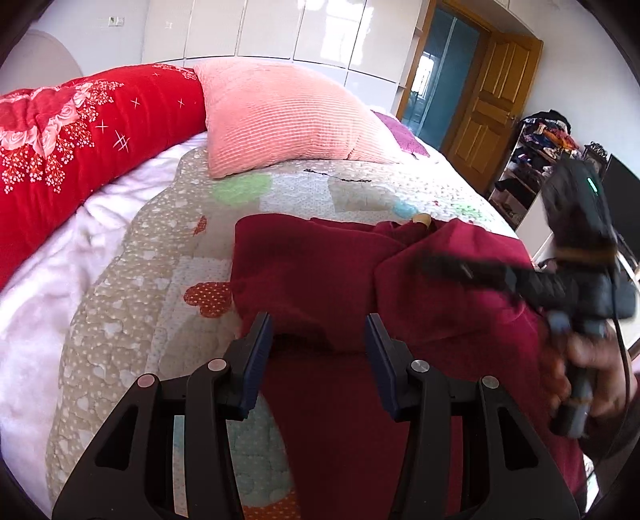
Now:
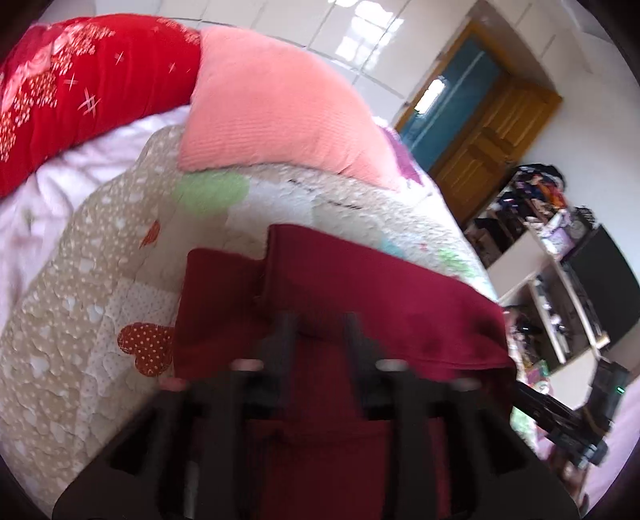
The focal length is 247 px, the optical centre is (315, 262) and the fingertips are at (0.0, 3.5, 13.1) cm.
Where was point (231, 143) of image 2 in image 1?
[248, 149]
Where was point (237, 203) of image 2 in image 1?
[265, 193]
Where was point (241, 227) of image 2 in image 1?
[273, 207]
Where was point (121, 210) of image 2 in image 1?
[170, 214]
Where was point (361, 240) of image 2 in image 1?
[376, 203]
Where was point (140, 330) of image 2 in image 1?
[202, 287]
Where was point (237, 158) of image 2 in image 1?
[256, 160]
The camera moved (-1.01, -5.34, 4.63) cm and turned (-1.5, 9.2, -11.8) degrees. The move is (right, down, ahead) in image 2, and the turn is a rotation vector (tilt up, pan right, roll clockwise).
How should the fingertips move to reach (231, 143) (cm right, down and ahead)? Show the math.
Same point in image 1: (248, 149)
Lens distortion: noticeable, but triangulation still works here
With the camera's turn undone = (248, 149) rotated by (1.5, -9.2, 11.8) degrees = (230, 119)
Parallax in y = 119 − 143 = -24 px
Pixels from centre = 119 − 262 = -143 px
Depth = (focal length × move down − pixels from centre × move ahead) ÷ parallax = (247 × (-5.34) − (-143) × 4.63) ÷ (-24) = (-1318.98 − (-662.09)) ÷ (-24) = -656.89 ÷ (-24) = 27.4 cm
Right of the camera ≈ -10.8 cm
Down from the camera ≈ -15.2 cm
Offset = (right, down, depth) − fingertips = (-10.8, -15.2, 27.4) − (0.0, 3.5, 13.1) = (-10.8, -18.7, 14.3) cm
If I closed now, would that point be between the fingertips? no
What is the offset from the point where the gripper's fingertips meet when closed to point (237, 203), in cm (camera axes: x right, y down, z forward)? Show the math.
Same point in image 1: (265, 193)
Lens distortion: small
With the camera's turn undone = (265, 193) rotated by (1.5, -9.2, 11.8) degrees = (239, 169)
Parallax in y = 169 − 203 = -34 px
Pixels from centre = 169 − 262 = -93 px
Depth = (focal length × move down − pixels from centre × move ahead) ÷ parallax = (247 × (-5.34) − (-93) × 4.63) ÷ (-34) = (-1318.98 − (-430.59)) ÷ (-34) = -888.39 ÷ (-34) = 26.1 cm
Right of the camera ≈ -8.8 cm
Down from the camera ≈ -6.6 cm
Offset = (right, down, depth) − fingertips = (-8.8, -6.6, 26.1) − (0.0, 3.5, 13.1) = (-8.8, -10.1, 13.0) cm
If I closed now, would that point be between the fingertips? no
